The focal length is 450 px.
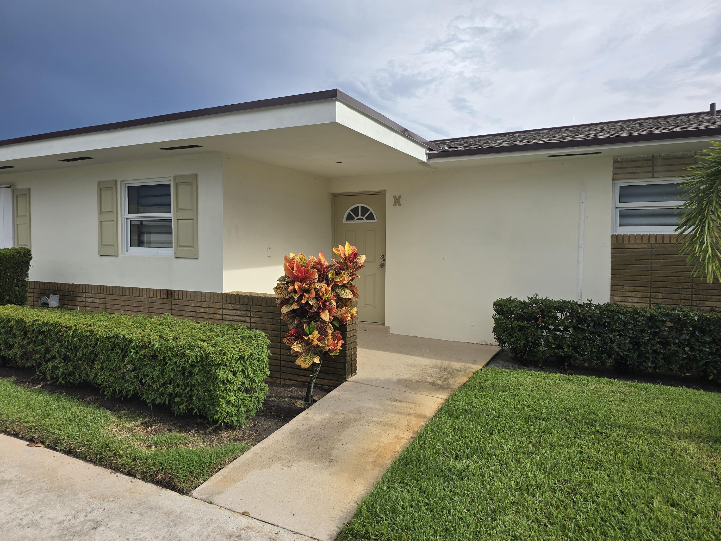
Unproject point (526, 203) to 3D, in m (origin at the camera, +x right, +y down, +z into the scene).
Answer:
(2.58, -1.04, 6.96)

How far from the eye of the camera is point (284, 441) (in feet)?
12.7

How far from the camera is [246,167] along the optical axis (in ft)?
21.8

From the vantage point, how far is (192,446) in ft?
12.4

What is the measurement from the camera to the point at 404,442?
377 cm

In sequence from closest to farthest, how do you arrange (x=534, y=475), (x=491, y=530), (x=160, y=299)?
1. (x=491, y=530)
2. (x=534, y=475)
3. (x=160, y=299)

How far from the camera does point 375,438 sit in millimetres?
3879

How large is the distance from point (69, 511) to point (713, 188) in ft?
18.2

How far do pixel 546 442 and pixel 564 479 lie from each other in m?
0.59

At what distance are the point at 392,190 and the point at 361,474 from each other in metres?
5.62

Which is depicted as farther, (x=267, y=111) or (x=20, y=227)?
(x=20, y=227)

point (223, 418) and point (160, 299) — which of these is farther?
point (160, 299)

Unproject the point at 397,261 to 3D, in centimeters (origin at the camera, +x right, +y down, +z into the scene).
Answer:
(67, -16, 809)

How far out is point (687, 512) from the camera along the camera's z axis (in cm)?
261

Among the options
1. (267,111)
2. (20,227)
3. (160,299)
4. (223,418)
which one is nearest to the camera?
(223,418)

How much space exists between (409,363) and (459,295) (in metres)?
1.90

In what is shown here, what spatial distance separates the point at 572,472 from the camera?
3059 mm

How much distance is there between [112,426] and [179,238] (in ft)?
10.5

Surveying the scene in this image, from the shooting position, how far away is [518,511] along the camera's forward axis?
8.64 feet

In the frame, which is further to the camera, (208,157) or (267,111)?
(208,157)

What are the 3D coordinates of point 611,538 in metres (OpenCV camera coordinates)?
(1.33, 1.43, 2.38)

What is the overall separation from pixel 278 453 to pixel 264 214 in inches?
166

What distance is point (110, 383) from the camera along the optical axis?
468 centimetres
